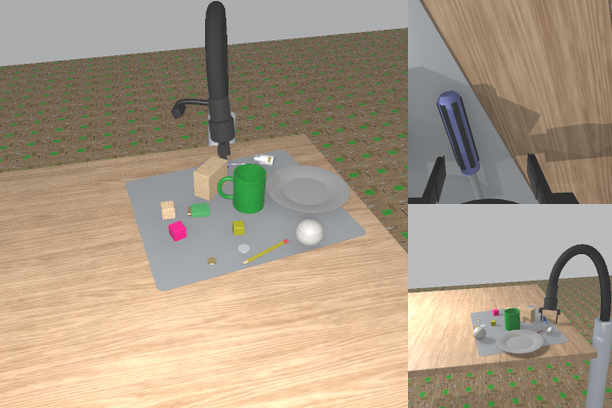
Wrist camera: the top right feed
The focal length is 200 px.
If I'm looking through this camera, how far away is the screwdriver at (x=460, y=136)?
Its depth is about 14.4 cm.
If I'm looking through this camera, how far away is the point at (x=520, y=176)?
Its depth is about 18.6 cm.
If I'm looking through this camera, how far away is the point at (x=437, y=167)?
Its depth is about 14.2 cm.
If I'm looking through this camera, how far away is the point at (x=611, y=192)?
Its depth is about 20.1 cm.
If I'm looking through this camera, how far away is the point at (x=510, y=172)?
Its depth is about 18.3 cm.
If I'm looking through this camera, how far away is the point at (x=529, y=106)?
Its depth is about 15.8 cm.
